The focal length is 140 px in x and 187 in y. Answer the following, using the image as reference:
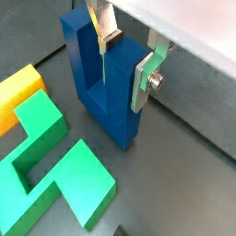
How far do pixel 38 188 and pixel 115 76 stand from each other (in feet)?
0.394

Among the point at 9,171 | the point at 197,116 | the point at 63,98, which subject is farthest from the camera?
the point at 63,98

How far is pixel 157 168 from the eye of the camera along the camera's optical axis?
7.51 inches

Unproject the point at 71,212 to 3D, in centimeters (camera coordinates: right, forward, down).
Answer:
(-5.1, 16.8, 8.2)

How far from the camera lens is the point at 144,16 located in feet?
0.252

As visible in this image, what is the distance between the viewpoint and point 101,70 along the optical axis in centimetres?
21.3

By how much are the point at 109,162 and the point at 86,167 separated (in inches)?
1.65

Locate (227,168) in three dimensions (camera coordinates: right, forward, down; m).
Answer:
(0.148, 0.189, 0.049)

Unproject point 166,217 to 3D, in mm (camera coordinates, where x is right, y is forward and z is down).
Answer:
(58, 163, 85)

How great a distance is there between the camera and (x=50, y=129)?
191 mm

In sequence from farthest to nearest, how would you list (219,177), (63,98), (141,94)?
(63,98)
(219,177)
(141,94)

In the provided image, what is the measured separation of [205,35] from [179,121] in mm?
179

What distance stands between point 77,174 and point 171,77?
17.3 centimetres

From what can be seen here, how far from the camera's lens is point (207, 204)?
0.554 feet

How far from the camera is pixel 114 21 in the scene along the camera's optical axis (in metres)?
0.138

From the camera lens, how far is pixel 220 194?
17.3 centimetres

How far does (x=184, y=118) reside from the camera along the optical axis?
21.3cm

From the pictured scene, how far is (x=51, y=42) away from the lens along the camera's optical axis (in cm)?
30.6

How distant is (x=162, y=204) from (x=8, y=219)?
0.163 m

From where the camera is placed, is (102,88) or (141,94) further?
(102,88)

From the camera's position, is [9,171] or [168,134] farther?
[168,134]

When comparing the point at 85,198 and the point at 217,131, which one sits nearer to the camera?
the point at 85,198

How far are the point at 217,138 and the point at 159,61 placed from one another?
0.140 m
